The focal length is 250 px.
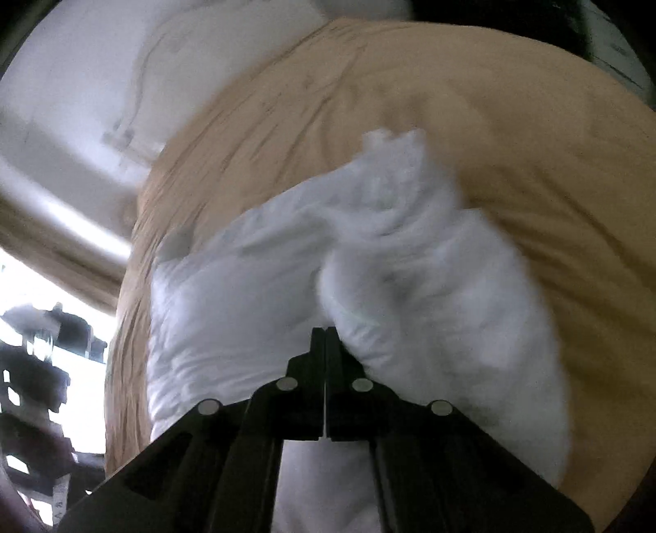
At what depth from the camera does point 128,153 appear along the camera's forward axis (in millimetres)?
1165

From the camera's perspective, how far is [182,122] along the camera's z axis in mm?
1121

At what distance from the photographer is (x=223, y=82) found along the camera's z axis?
0.998m

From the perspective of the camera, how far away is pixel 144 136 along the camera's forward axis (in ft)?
3.659

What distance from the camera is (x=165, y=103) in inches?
38.99

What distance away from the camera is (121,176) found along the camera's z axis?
127.9 centimetres

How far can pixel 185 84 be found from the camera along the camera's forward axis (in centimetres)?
94.3

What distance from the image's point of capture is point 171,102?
1.003 meters

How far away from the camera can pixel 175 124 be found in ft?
3.676
